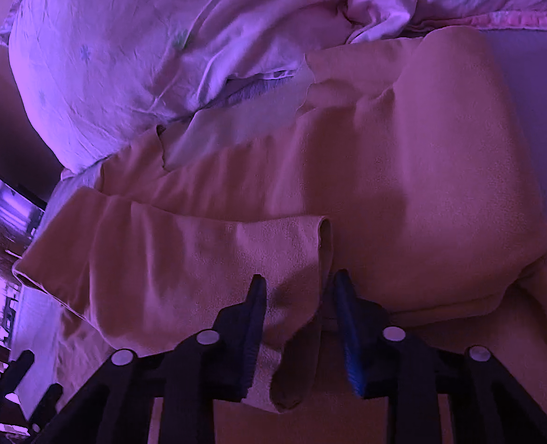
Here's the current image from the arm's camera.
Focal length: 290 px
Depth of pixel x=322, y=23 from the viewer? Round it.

19 cm

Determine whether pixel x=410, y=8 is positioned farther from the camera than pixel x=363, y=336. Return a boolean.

True

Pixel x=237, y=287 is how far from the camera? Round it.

13 cm

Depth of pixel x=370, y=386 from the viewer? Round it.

6 cm

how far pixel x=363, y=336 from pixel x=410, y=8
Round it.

22 cm

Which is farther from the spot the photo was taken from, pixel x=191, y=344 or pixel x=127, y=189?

Pixel x=127, y=189

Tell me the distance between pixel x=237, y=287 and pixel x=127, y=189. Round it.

20 cm

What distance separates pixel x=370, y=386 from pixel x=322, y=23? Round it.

24 cm

